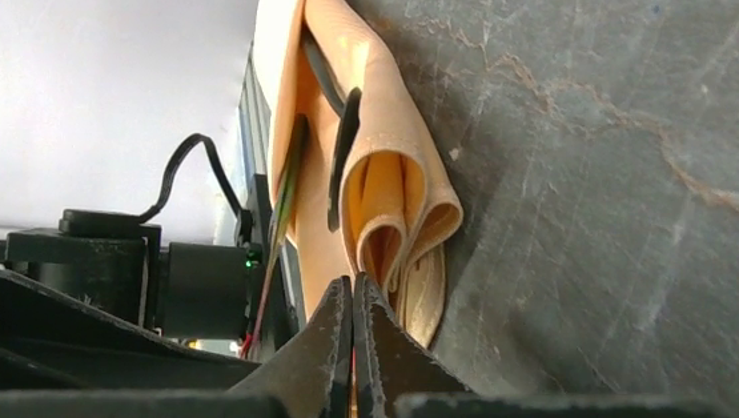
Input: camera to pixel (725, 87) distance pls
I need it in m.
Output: 0.088 meters
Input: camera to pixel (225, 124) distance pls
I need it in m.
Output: 0.656 meters
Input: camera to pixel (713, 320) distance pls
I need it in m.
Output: 0.086 meters
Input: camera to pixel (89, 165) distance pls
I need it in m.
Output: 0.646 meters
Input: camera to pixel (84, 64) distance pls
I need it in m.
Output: 0.579 meters
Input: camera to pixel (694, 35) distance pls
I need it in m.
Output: 0.094 meters
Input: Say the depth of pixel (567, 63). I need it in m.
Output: 0.123 meters
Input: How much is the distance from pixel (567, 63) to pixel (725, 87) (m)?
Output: 0.039 meters
